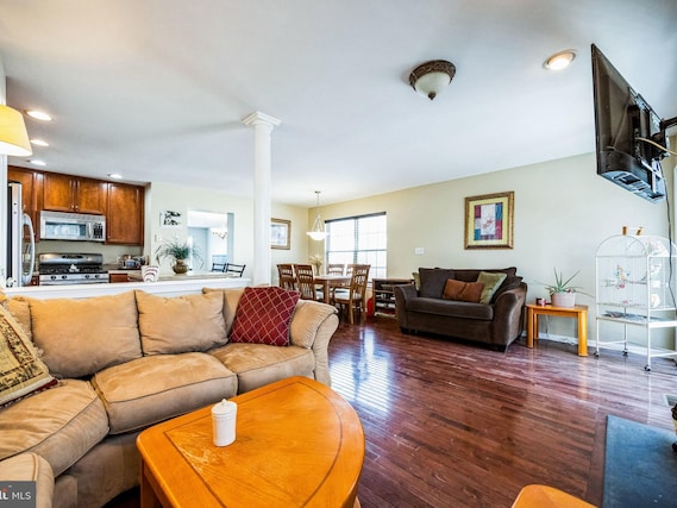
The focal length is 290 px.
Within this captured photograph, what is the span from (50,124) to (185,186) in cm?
243

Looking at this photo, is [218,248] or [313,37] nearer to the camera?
[313,37]

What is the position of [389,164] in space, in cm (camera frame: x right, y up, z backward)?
(71, 125, -413)

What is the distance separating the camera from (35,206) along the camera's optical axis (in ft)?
13.7

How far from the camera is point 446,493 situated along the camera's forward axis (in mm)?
1344

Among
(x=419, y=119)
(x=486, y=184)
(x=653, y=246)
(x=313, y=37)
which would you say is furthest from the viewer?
(x=486, y=184)

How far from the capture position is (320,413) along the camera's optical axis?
122cm

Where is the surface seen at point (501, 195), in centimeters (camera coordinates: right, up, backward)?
(239, 85, -433)

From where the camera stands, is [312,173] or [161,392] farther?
[312,173]

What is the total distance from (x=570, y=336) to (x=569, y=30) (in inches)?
138

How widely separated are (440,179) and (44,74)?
4.72 m

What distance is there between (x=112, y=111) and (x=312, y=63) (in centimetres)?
197

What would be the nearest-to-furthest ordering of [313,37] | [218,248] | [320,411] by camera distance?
[320,411] < [313,37] < [218,248]

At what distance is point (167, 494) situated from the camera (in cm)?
77

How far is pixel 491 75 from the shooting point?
2.09 m

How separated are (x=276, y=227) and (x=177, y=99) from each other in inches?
170

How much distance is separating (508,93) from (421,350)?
2.69 metres

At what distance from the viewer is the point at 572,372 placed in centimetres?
277

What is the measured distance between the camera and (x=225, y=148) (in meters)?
3.50

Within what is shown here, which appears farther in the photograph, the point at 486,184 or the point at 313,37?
the point at 486,184

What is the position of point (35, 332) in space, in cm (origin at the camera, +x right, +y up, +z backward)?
(-162, -42, -153)

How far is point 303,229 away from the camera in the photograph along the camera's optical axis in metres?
7.27

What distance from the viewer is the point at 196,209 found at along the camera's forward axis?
17.9 feet
